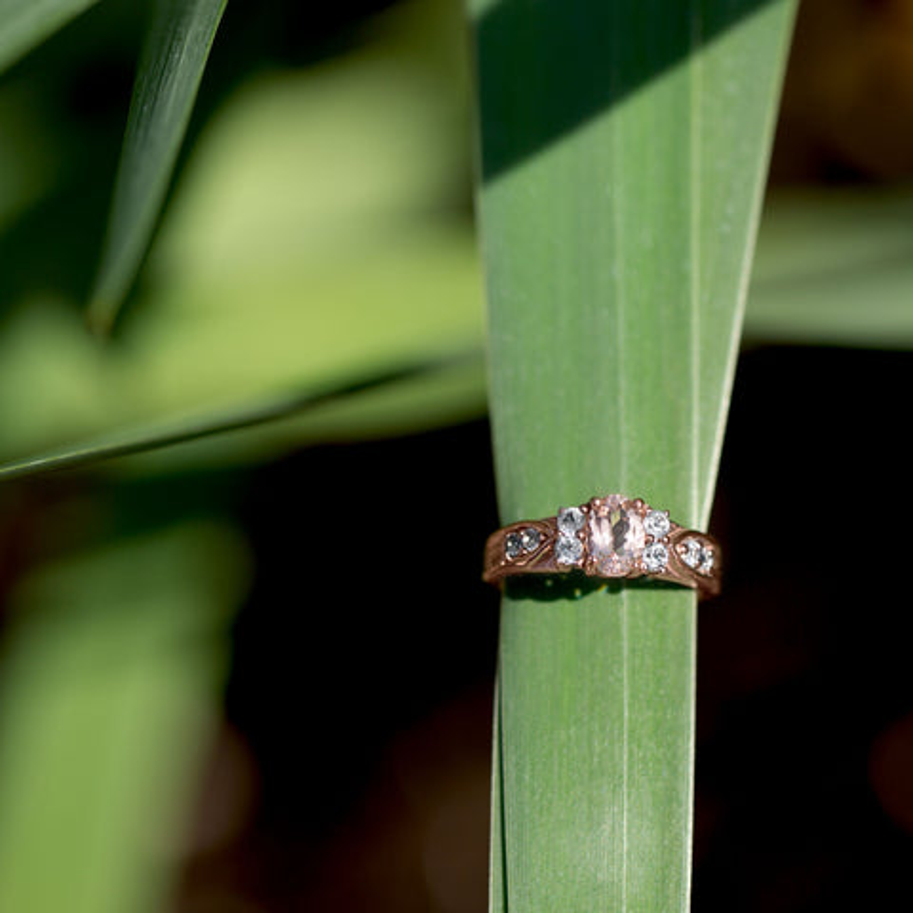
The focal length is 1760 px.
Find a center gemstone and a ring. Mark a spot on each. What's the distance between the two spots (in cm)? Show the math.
Center gemstone: pixel (615, 537), depth ≈ 14.9 cm
Ring: pixel (605, 546), depth ≈ 14.7 cm
Offset across the image ≈ 0.1 cm
Depth offset = 14.9 - 14.7 = 0.2 cm
Distance = √(offset across the image² + depth offset²) = √(0.1² + 0.2²) = 0.2 cm
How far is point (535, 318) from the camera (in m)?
0.157
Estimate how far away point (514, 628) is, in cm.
15.4
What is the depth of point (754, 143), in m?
0.161
